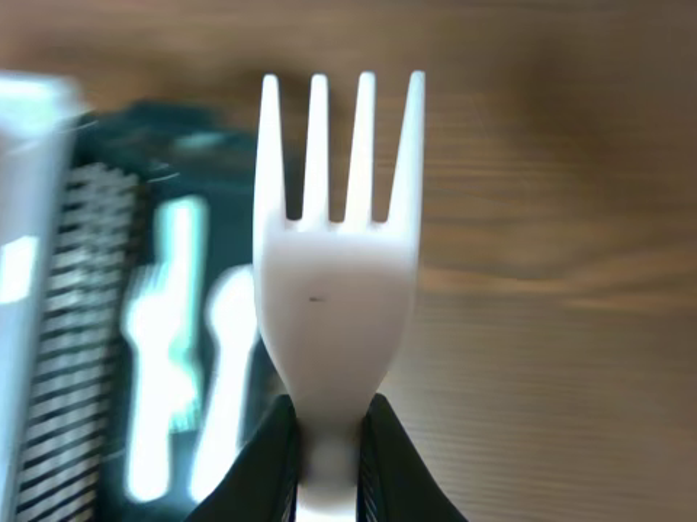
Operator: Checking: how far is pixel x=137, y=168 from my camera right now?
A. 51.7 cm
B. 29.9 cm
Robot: B.
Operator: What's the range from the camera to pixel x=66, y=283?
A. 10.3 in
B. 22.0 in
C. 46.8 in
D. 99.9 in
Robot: A.
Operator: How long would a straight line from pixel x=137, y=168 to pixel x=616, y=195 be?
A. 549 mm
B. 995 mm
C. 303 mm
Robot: C.
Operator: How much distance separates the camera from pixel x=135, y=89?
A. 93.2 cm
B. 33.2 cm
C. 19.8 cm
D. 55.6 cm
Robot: B.
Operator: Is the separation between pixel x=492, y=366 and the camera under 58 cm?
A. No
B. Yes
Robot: B.
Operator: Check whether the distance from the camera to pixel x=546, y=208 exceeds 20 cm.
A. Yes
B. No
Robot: A.
